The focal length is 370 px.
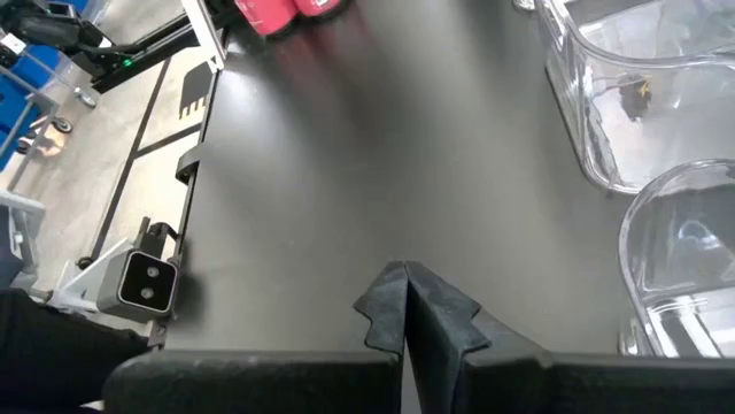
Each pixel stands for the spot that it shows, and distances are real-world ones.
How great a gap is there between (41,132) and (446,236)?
3.77m

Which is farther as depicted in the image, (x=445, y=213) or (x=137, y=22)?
(x=137, y=22)

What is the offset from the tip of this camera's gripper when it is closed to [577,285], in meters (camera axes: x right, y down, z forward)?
(0.098, 0.021, 0.084)

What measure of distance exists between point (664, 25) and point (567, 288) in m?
0.20

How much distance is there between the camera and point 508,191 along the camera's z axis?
9.23 inches

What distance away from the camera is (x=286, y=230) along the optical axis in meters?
0.29

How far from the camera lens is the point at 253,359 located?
0.03 m

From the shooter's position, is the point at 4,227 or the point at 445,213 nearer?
the point at 445,213

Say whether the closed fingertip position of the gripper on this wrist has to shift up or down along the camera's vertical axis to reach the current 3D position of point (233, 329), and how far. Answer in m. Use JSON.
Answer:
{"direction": "down", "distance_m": 0.069}

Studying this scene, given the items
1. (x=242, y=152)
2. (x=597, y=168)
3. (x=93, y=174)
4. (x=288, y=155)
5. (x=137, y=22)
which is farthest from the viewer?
(x=137, y=22)

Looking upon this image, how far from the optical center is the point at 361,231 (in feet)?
0.87

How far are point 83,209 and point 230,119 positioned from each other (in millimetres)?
2250

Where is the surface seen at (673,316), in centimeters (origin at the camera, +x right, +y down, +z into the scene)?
(14.0, 4.9, 17.0)

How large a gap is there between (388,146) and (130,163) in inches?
90.89

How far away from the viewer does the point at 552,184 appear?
0.738 feet

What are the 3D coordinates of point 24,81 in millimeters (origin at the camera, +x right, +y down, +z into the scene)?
(-2563, -955, 2750)

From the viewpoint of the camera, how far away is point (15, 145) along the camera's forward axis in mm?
2722

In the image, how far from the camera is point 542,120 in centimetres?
25.0

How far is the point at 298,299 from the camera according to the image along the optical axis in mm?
259

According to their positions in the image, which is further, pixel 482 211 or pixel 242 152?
pixel 242 152

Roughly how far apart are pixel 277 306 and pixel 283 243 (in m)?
0.05

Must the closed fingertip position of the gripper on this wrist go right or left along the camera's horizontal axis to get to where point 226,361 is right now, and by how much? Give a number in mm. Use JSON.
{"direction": "left", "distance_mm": 24}

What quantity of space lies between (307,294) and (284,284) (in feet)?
0.07

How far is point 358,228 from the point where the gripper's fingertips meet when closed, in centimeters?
15.9

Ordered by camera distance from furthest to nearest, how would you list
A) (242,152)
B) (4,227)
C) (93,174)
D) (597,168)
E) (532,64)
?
(93,174)
(4,227)
(242,152)
(532,64)
(597,168)

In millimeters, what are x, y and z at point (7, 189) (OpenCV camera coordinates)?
(-2553, -143, 2608)

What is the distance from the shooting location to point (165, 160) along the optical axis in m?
1.96
